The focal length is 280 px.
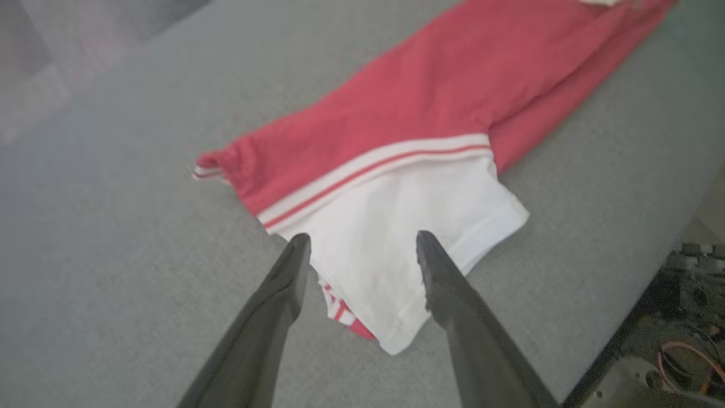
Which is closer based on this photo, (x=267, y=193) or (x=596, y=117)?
(x=267, y=193)

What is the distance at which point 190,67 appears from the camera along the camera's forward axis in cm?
24.1

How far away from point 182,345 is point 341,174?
0.500 feet

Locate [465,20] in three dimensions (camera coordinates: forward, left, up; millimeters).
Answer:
(235, -90, 170)

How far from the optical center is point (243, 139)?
0.170 m

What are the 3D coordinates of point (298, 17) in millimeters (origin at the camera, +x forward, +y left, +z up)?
(251, 59, 184)

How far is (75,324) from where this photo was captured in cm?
18.2

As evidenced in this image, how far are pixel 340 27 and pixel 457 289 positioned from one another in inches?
10.04

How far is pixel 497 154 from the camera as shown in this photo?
0.194 metres

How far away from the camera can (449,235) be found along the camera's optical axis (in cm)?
18.2

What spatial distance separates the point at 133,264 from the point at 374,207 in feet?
0.571

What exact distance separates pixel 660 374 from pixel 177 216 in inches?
24.73

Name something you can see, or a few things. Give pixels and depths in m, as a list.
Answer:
- white sleeve (397, 204): 0.185 m

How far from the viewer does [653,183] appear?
0.715 feet

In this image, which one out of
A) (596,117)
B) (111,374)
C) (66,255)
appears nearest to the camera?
(111,374)

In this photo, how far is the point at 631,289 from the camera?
0.203 m

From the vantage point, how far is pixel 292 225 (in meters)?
0.181

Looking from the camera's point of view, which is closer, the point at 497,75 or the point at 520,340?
the point at 520,340
